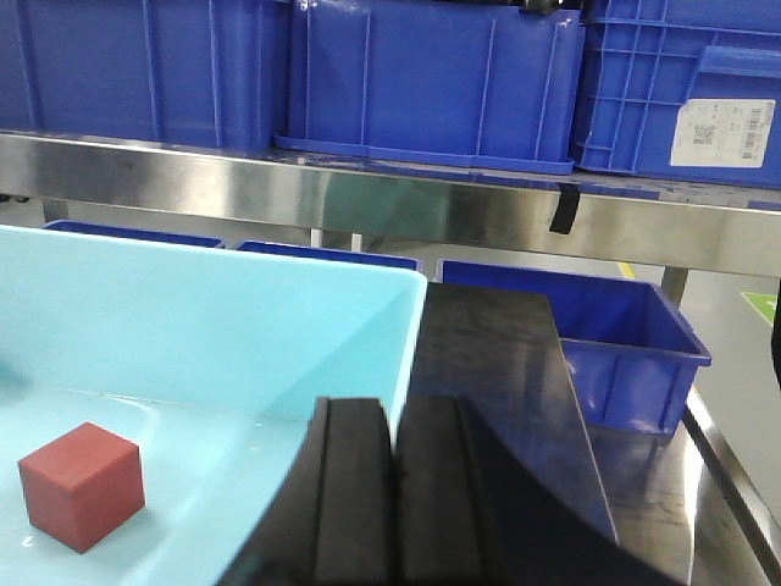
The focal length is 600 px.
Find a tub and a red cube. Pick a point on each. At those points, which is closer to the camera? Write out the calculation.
Tub: pixel (245, 331), depth ≈ 33.8 cm
Red cube: pixel (81, 485), depth ≈ 24.9 cm
Compare the depths: 24.9 < 33.8
Answer: red cube
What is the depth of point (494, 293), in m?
0.561
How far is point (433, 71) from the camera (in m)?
0.682
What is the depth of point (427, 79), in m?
0.686
